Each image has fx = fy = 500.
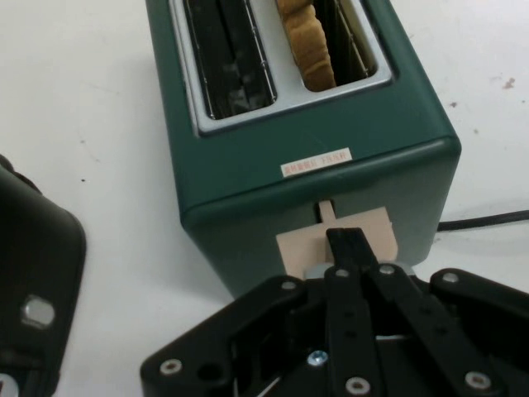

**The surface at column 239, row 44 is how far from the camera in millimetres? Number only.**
361

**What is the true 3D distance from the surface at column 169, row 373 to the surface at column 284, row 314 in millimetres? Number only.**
40

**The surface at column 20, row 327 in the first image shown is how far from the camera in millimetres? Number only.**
320

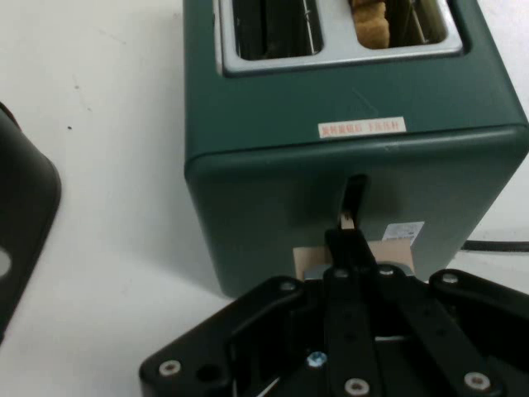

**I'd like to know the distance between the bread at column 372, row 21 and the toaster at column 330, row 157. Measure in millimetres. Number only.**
77

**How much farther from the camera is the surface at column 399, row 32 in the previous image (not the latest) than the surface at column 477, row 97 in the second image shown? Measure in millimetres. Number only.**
63

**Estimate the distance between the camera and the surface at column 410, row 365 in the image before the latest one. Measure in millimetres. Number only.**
110

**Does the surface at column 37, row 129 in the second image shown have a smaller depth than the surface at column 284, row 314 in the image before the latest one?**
Nope

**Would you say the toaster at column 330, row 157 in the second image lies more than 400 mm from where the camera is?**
Nope

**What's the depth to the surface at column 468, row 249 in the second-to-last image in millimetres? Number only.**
355

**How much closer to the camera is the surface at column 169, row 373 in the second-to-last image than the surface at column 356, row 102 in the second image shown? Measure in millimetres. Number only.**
78

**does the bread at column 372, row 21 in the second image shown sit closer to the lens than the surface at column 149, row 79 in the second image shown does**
Yep

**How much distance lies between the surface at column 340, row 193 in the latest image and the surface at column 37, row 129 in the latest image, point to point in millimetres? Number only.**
287

